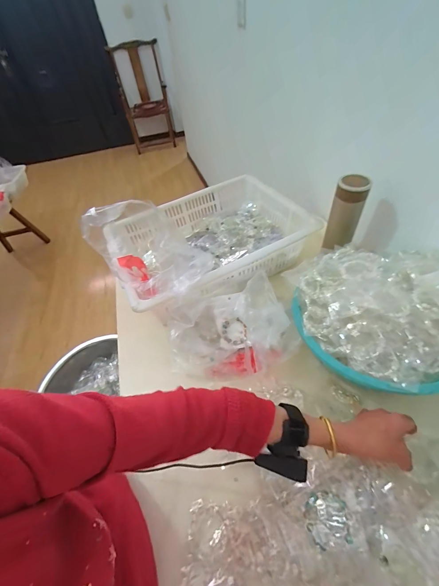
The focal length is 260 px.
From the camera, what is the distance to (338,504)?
349 mm

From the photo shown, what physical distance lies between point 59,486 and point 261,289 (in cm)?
41.1

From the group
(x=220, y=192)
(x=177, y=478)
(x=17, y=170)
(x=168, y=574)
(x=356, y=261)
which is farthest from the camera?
(x=17, y=170)

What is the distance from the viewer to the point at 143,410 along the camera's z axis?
26.2 cm

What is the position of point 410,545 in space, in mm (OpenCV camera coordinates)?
(243, 321, 326)

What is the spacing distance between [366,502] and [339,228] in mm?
568

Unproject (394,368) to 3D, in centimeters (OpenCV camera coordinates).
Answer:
(27.0, 11.6, 39.4)

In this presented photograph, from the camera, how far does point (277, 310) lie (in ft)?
1.51

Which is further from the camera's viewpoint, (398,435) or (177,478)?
(177,478)

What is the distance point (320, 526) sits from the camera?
0.34 metres

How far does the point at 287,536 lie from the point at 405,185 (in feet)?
3.52

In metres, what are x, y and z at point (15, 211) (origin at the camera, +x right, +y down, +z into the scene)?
(-1.744, -0.693, 2.193)

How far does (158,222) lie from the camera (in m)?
0.77

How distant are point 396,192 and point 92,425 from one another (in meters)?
1.15

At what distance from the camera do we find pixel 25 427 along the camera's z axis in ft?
0.61

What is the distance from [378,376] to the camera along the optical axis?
1.297ft

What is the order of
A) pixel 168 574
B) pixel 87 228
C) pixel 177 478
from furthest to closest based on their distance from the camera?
pixel 87 228
pixel 177 478
pixel 168 574

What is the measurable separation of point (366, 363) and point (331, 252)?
0.25m

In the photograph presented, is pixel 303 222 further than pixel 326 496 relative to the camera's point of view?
Yes

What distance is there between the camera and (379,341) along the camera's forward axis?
0.41m

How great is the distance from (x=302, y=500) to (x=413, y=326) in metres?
0.31

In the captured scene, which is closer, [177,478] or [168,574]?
[168,574]

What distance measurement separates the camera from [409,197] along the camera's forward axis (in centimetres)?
93.0
